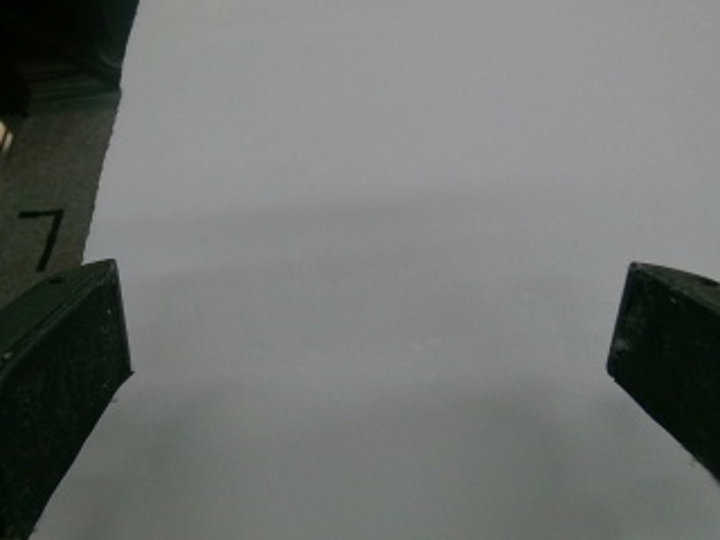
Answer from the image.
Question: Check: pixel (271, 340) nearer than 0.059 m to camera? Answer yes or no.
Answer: No

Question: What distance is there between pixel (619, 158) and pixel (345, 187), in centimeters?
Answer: About 9.4 cm

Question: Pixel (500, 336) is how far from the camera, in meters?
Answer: About 0.138 m

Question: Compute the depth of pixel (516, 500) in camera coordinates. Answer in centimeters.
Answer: About 11.6 cm

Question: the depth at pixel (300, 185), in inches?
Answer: About 6.6 in

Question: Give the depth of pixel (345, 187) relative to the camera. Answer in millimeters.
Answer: About 168 mm

